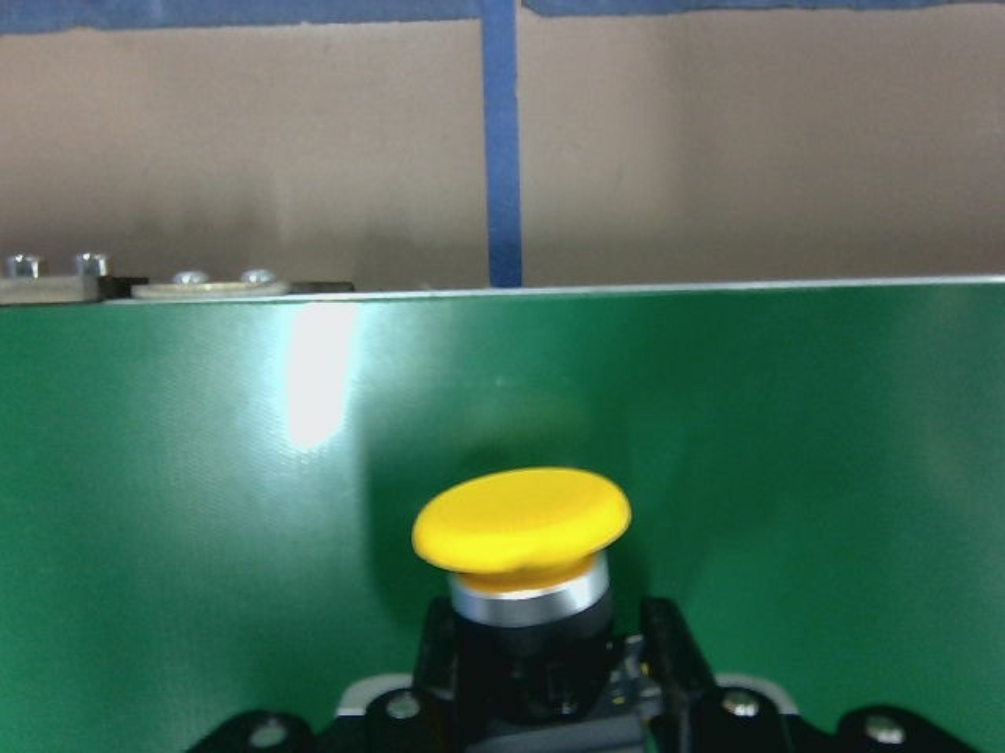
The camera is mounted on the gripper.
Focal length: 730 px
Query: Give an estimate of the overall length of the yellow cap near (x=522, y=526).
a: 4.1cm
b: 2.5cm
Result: a
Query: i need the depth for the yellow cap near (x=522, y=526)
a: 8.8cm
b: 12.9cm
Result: b
